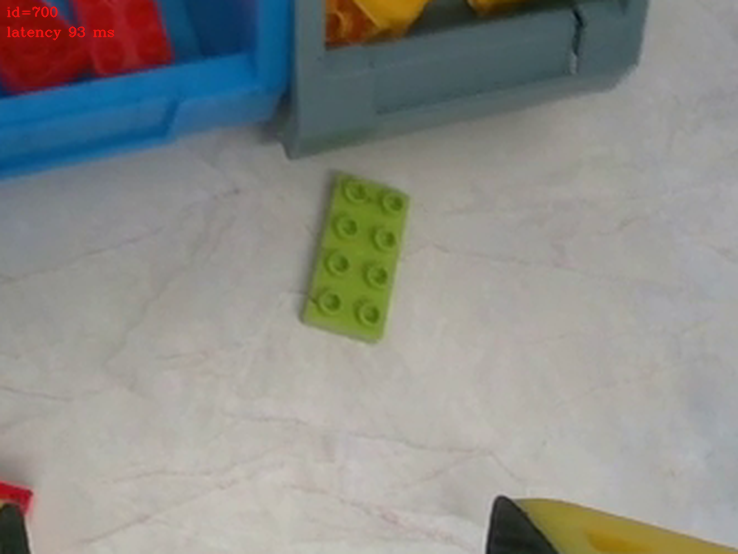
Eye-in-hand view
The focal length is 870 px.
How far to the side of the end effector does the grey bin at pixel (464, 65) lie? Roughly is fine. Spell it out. eight centimetres to the right
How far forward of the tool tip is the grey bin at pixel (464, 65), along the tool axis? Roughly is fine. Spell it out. twenty-five centimetres
